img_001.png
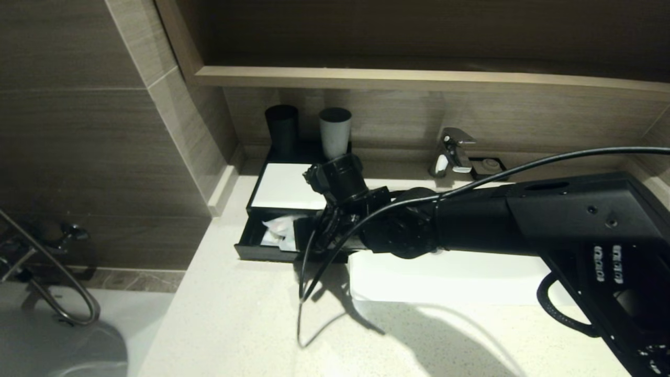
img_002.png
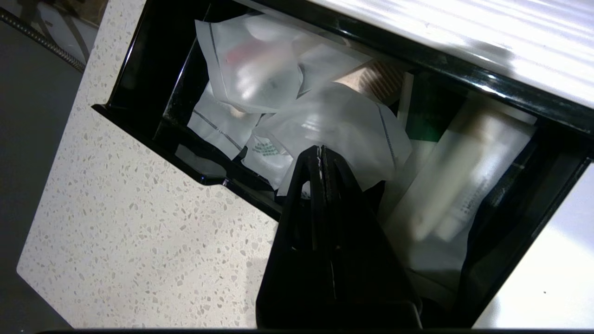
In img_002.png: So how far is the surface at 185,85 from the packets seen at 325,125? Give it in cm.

11.0 cm.

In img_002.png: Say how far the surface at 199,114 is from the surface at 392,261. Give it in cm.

14.5 cm.

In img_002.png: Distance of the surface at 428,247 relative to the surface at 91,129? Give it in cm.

26.2 cm.

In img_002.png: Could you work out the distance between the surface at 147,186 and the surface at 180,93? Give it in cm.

7.8 cm.

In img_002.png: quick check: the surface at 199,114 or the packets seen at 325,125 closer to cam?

The packets seen at 325,125.

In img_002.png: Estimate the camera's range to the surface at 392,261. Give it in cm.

7.5 cm.

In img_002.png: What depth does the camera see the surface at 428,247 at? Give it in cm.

12.9 cm.

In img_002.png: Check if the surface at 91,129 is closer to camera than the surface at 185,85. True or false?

False.

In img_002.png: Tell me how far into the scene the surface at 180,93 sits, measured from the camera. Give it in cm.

19.4 cm.

